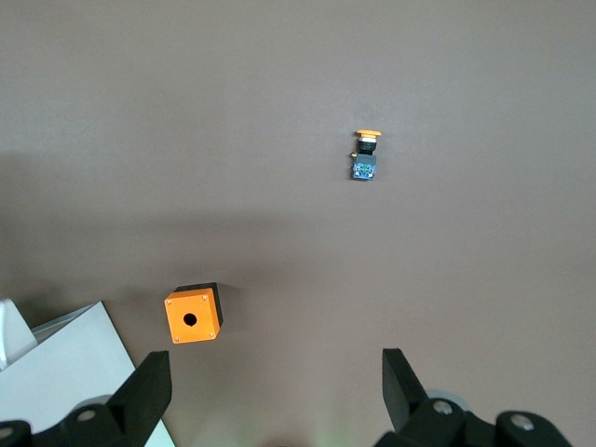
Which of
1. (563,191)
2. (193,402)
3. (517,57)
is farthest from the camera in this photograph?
(193,402)

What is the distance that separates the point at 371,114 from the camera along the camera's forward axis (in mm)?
589

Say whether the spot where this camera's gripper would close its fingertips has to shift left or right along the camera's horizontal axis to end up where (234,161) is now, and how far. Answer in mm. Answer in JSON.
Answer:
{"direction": "left", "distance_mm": 99}

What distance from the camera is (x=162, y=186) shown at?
611mm

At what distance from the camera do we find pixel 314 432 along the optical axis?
69.1cm

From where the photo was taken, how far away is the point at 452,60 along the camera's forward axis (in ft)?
1.88

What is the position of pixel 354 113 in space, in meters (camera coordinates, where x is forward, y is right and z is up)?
(0.589, 0.089, 0.183)

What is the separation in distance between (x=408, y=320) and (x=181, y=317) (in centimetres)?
39.5

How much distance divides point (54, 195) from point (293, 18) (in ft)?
1.63

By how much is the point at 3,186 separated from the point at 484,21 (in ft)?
2.75

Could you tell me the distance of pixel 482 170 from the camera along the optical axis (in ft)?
1.98

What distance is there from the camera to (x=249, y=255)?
0.63 metres

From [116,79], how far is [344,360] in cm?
62.3

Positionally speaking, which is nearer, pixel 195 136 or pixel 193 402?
pixel 195 136

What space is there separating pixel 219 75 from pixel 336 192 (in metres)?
0.27

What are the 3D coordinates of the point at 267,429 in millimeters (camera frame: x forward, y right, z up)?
(690, -62, -395)

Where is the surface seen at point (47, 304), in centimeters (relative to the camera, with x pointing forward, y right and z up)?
(64.4, -45.7, -14.5)

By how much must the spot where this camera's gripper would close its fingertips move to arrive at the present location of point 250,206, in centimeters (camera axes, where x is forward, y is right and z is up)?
(45.2, -7.5, 9.2)

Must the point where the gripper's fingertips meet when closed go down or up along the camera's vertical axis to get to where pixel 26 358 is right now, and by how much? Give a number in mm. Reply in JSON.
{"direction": "down", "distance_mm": 109}

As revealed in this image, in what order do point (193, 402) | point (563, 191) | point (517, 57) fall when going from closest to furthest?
point (517, 57), point (563, 191), point (193, 402)

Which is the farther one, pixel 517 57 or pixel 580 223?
pixel 580 223

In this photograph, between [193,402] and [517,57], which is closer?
[517,57]

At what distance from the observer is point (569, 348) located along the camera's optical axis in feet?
2.16

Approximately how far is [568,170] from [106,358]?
83.9 cm

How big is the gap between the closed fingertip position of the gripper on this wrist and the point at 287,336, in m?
0.51

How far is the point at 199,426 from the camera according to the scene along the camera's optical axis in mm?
689

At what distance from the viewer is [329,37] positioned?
0.57 metres
